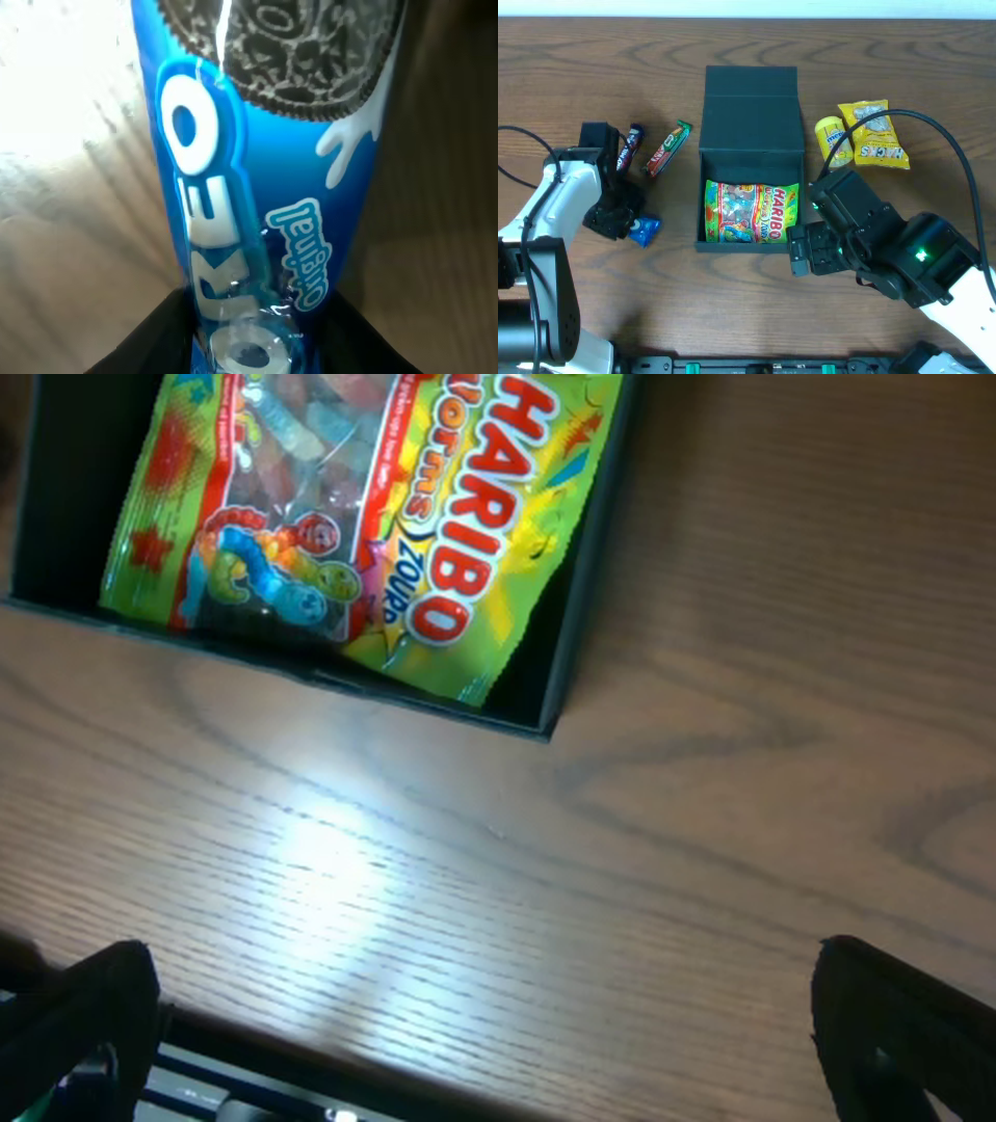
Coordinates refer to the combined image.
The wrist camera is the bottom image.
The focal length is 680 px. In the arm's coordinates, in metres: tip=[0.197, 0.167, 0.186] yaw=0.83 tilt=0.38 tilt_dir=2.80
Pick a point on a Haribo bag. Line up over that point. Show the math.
Haribo bag: pixel (370, 510)
Where the gripper would land: (548, 787)
Error right in the picture ≈ -0.071 m
Error up in the picture ≈ 0.113 m
Picture right, in the arm's axes = (cos(yaw), sin(yaw)) = (cos(0.83), sin(0.83)) = (0.675, 0.738)
Picture up, in the arm's axes = (-sin(yaw), cos(yaw)) = (-0.738, 0.675)
Move = error right * picture right + error up * picture up = -0.071 * (0.675, 0.738) + 0.113 * (-0.738, 0.675) = (-0.131, 0.024) m
Target = tip + move = (0.197, 0.167) + (-0.131, 0.024) = (0.066, 0.191) m
Length of the move = sqrt((-0.131)^2 + 0.024^2) = 0.133 m
Lined up before moving (within 0.02 m)? 0.133 >= 0.02, so no
